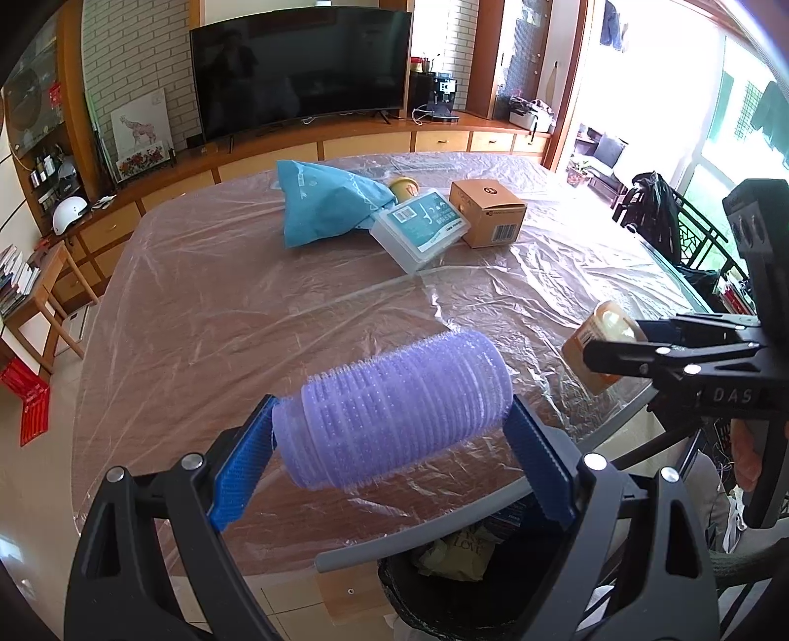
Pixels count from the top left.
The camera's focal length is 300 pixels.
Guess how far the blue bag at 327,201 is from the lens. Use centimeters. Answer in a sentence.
From the lens, the blue bag at 327,201 is about 24.5 cm away.

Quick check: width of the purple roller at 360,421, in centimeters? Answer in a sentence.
The real width of the purple roller at 360,421 is roughly 3.8 cm.

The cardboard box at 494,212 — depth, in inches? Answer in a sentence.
The estimated depth of the cardboard box at 494,212 from the camera is 9.8 in.

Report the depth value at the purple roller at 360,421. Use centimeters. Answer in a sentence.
Relative to the camera, the purple roller at 360,421 sits at a depth of 8.5 cm.

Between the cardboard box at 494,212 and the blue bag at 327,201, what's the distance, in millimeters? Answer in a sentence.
Measured in 3D, the distance from the cardboard box at 494,212 to the blue bag at 327,201 is 148 mm.

